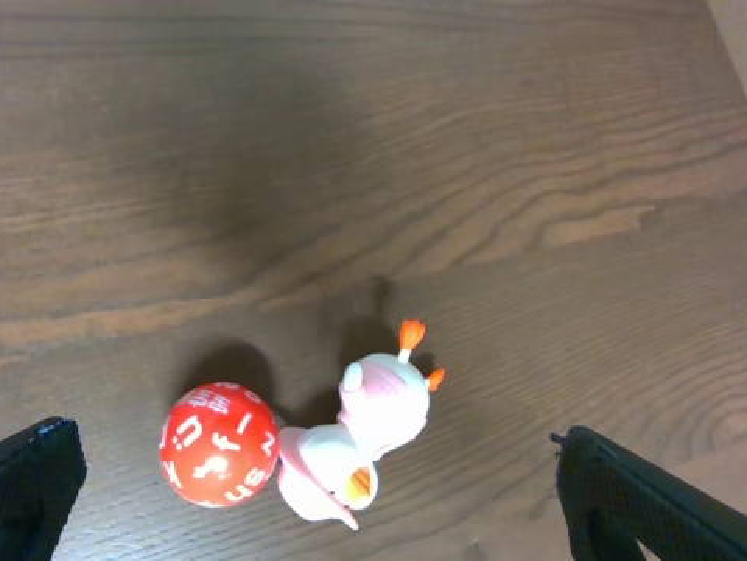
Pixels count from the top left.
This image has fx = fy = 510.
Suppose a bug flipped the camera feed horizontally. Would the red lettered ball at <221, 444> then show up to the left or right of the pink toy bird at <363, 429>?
right
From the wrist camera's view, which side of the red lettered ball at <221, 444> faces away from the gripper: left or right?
left
